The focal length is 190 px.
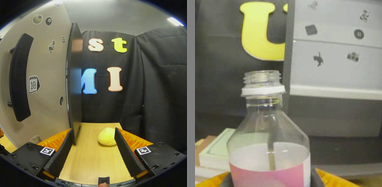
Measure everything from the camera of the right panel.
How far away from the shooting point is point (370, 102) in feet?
2.250

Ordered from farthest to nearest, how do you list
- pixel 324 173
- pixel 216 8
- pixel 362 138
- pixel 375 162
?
pixel 216 8 > pixel 362 138 > pixel 375 162 > pixel 324 173

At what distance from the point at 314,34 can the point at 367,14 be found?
0.860ft

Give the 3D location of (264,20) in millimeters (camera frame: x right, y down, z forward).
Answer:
(-111, -395, 849)

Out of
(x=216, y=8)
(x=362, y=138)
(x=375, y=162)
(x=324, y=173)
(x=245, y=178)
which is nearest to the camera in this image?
(x=245, y=178)

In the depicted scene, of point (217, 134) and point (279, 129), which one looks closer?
point (279, 129)

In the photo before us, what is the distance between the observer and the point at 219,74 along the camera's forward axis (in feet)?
2.784

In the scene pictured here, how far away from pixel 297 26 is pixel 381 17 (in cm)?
36.9

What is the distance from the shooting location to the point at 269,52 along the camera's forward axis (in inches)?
33.38

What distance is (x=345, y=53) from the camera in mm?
698

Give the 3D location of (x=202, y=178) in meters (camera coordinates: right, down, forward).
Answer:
(-0.247, 0.296, 0.477)

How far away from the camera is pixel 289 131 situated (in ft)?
0.414

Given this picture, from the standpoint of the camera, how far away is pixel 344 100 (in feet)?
2.224

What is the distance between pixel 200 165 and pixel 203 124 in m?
0.437

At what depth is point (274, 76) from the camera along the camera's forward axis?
132 millimetres

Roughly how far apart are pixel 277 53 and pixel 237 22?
0.266 metres

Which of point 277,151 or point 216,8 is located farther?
point 216,8

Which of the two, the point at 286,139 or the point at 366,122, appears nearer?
the point at 286,139

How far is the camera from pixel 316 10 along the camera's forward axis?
68.5cm

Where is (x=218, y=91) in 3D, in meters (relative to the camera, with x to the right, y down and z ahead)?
(-0.328, -0.006, 0.858)

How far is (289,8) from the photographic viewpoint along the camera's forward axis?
382mm

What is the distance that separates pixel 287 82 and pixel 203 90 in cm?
61.1

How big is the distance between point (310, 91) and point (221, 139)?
38.8 cm
